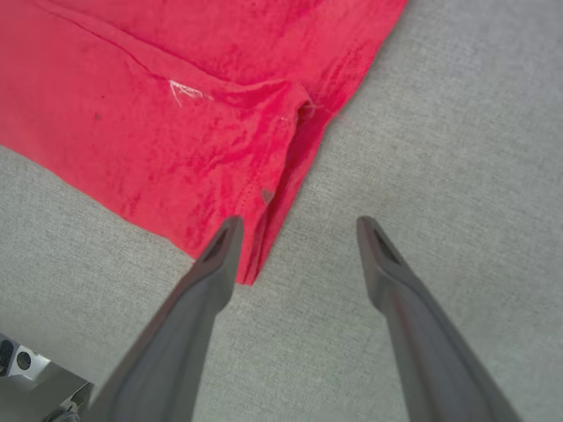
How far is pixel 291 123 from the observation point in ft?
0.490

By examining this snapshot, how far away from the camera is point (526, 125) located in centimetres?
15.4

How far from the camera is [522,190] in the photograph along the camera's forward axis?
6.12 inches

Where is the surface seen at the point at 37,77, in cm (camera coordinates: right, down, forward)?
(-14.6, -8.0, 17.2)

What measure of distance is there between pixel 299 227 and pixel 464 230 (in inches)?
3.72

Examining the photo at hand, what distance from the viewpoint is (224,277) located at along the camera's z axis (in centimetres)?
8.5

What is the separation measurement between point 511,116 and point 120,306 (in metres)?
0.261

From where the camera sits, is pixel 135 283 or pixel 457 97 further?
pixel 135 283

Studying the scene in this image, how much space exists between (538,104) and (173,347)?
8.46 inches

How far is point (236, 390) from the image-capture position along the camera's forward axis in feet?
0.597

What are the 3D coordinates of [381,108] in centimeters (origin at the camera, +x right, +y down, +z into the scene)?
(5.6, -5.8, 15.8)

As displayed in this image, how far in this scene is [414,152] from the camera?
158 mm

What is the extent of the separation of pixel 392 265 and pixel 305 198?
0.286ft

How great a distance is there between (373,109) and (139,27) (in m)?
0.143

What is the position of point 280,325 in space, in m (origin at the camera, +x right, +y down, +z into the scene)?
(-0.001, 0.069, 0.173)

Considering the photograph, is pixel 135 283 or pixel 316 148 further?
pixel 135 283

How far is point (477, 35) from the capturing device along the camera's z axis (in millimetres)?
155

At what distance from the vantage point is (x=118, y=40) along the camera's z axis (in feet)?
0.545

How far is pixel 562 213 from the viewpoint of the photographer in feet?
0.507

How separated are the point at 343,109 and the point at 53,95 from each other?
17.1 centimetres

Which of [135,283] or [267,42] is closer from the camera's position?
[267,42]
